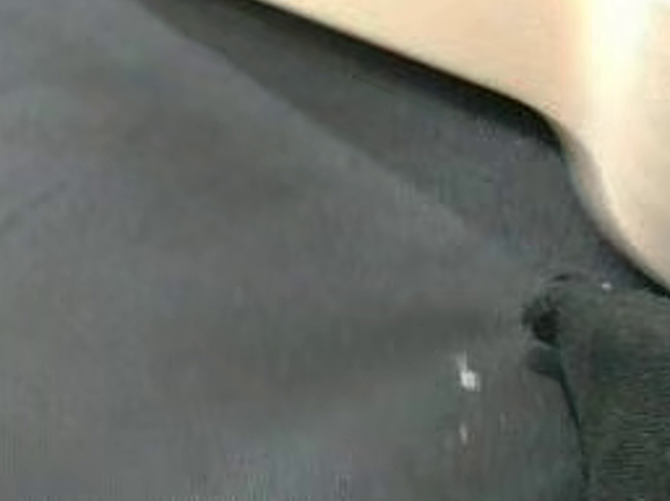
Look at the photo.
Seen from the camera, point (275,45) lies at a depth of 168 mm.
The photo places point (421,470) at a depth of 116 mm.
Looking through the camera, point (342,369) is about 125 mm away.
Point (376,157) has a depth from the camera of 150 mm.
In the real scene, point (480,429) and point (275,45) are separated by 75 mm, point to point.
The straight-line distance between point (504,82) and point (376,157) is 19 mm.
